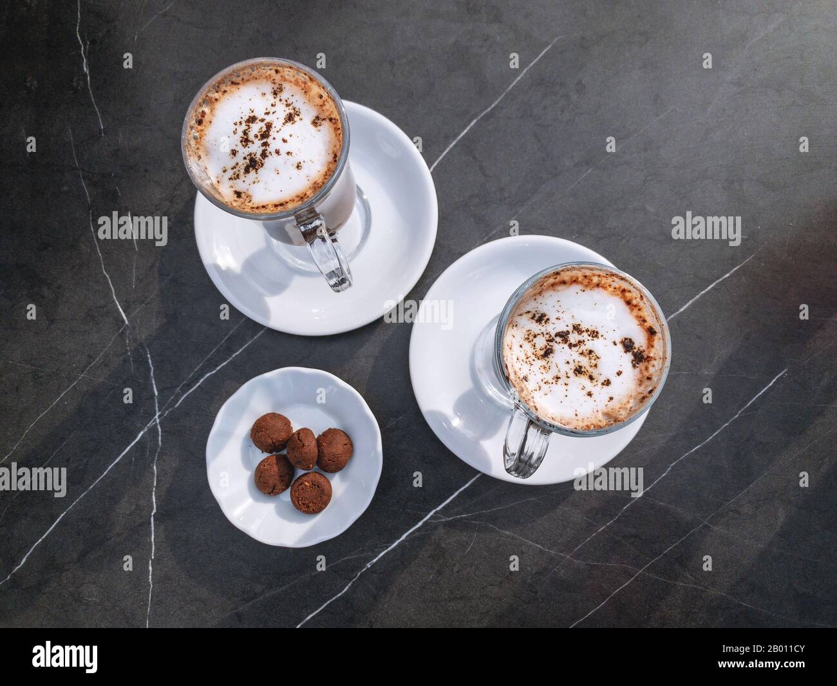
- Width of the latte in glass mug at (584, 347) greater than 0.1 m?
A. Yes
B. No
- B.
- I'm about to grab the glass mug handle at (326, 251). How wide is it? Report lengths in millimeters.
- 14 mm.
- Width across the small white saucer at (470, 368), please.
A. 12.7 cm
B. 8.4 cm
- A.
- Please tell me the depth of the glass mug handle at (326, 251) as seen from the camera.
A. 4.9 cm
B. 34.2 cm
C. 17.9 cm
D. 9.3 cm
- B.
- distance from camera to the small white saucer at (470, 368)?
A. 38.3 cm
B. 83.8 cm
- A.
